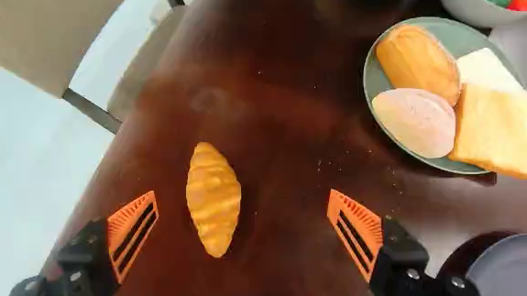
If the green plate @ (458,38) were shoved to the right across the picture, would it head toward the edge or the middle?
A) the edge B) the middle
A)
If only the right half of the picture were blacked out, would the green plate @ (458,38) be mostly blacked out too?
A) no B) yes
B)
